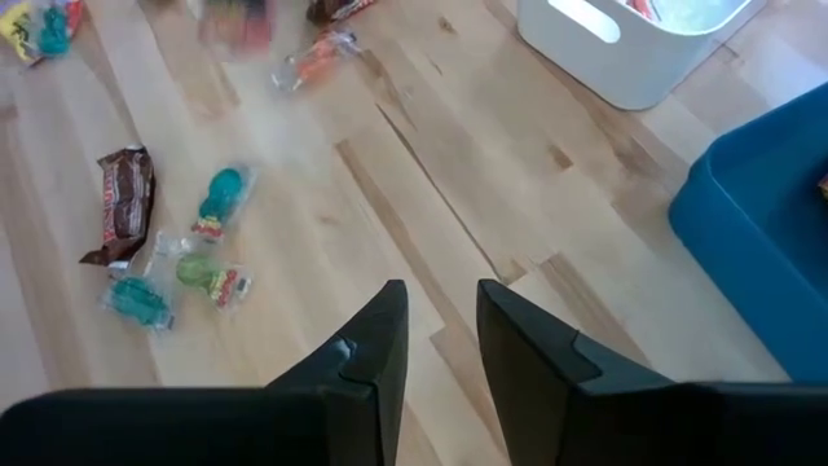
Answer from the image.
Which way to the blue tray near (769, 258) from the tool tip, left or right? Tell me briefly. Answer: The blue tray? right.
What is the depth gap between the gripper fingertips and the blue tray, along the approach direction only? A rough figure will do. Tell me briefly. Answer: 0.08 metres or so.
